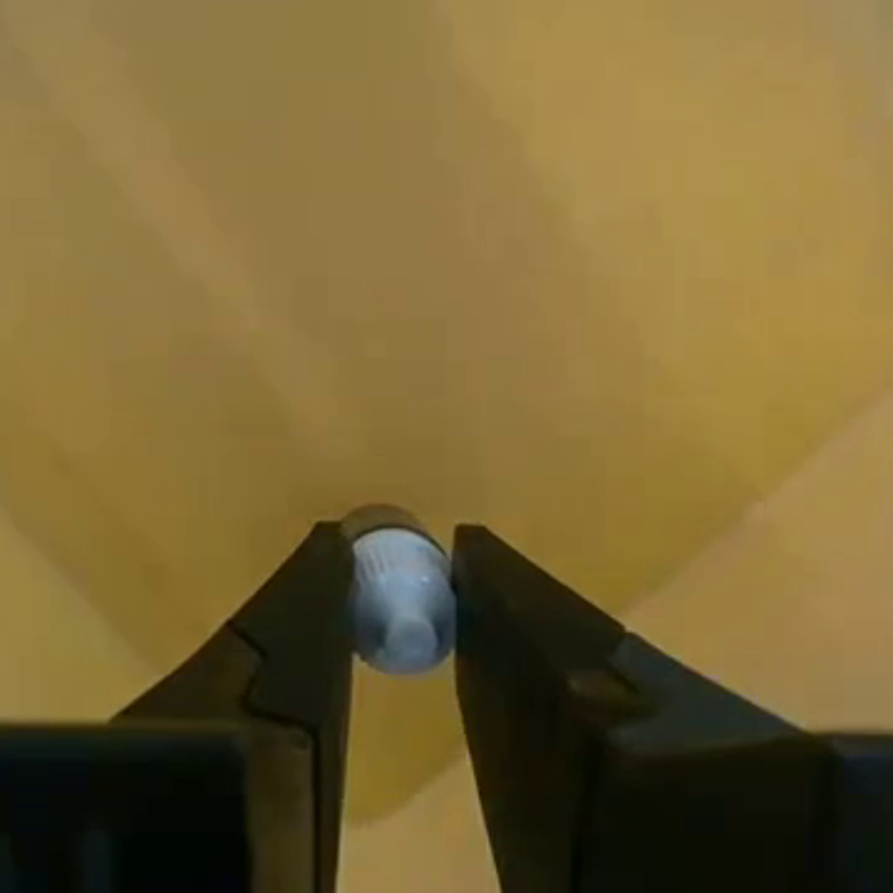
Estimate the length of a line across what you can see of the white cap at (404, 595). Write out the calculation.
Real size: about 1.7 cm
Edges: (404, 529), (404, 673)
Size in pixels = 673 - 529 = 144 px
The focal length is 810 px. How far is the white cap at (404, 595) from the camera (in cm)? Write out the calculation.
Depth = focal length * real size / size in pixels = 810 * 1.7 / 144 = 9.6 cm
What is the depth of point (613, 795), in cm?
5.9
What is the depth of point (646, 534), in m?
0.151
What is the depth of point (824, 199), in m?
0.148
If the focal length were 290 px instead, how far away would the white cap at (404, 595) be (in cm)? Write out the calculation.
Depth = focal length * real size / size in pixels = 290 * 1.7 / 144 = 3.4 cm
